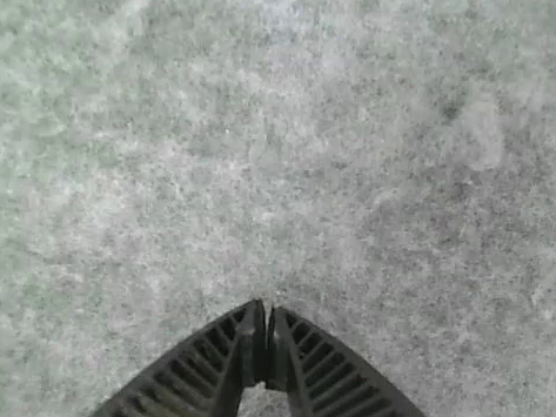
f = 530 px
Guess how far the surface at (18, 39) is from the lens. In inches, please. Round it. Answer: about 5 in
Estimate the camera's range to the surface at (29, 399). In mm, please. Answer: about 125 mm
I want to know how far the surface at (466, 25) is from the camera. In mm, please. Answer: about 151 mm
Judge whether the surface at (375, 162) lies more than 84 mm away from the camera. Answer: yes
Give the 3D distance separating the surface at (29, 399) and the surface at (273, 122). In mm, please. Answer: about 89 mm
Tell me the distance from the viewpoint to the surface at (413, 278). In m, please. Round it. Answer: about 0.14 m
